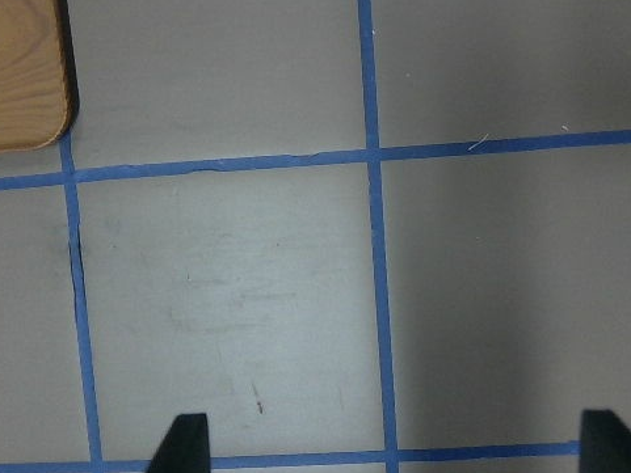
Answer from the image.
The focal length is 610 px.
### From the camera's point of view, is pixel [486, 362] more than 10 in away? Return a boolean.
True

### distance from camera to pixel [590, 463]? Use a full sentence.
From the lens, pixel [590, 463] is about 5.5 in away.

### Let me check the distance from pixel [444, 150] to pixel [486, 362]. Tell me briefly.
Straight-line distance, pixel [444, 150] to pixel [486, 362]: 6.6 in.

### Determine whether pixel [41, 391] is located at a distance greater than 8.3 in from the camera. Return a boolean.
True

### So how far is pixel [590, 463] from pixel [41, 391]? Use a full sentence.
The distance of pixel [590, 463] from pixel [41, 391] is about 18.8 in.

